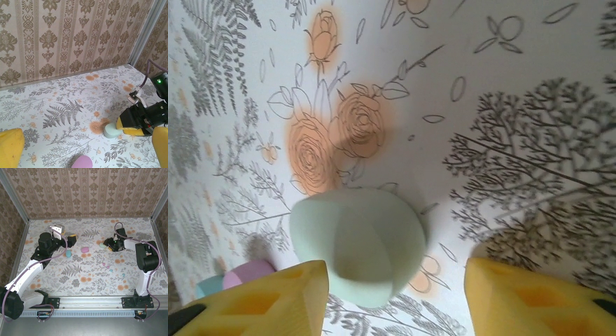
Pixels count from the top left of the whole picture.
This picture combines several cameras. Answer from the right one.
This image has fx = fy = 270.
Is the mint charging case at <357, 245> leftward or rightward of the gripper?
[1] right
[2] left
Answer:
2
